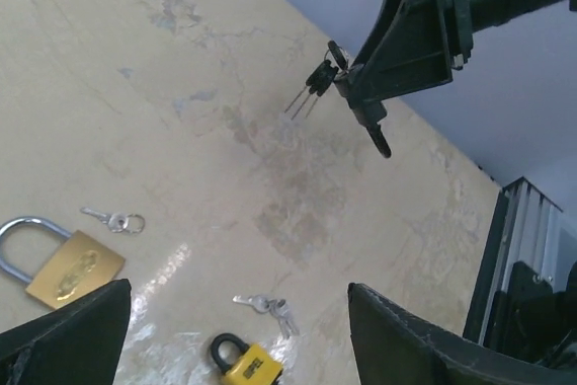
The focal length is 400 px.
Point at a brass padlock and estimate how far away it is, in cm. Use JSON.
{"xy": [83, 263], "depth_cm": 33.3}
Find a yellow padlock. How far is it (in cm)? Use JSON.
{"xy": [251, 379], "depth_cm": 33.7}
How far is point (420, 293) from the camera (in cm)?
49.6
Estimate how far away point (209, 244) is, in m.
0.406
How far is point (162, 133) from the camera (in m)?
0.441
